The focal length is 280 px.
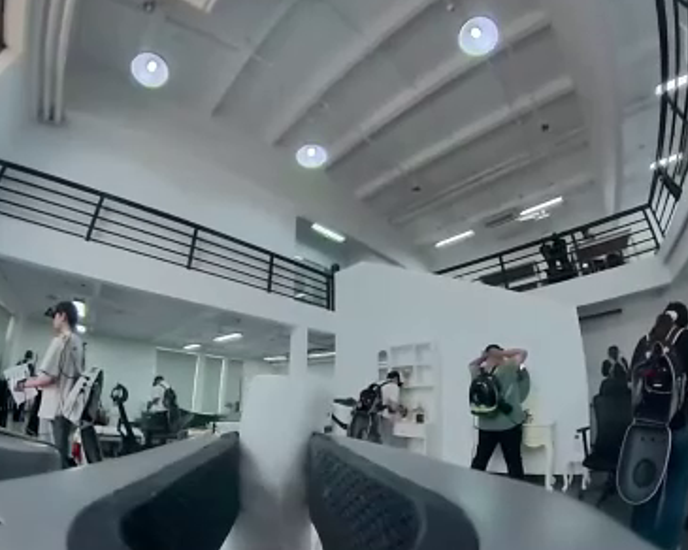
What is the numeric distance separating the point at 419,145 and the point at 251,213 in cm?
379.7

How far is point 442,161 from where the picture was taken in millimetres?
6223

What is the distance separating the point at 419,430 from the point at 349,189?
562.6cm

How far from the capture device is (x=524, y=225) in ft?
24.205

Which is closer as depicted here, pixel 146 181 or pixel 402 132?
pixel 146 181

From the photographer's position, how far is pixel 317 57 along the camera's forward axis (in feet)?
13.399

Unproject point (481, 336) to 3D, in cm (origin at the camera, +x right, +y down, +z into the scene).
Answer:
(185.2, 77.9, 370.4)

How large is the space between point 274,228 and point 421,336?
10.600 ft

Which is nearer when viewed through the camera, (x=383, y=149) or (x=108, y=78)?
(x=108, y=78)

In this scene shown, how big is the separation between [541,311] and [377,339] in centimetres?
239.6

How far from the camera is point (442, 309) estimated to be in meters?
4.139

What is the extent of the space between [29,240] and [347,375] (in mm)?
5053

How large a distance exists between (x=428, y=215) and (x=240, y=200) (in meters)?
5.075

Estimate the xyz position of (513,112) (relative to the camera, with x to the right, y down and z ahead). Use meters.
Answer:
(3.302, -3.068, 4.901)

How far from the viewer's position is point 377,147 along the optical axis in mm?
6001

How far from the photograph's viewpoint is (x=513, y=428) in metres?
2.583

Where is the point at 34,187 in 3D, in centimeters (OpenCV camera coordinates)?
(-381.9, -126.7, 226.1)

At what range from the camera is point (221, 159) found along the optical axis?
4.717 meters

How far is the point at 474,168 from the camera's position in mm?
6373

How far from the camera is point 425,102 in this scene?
5.046 m
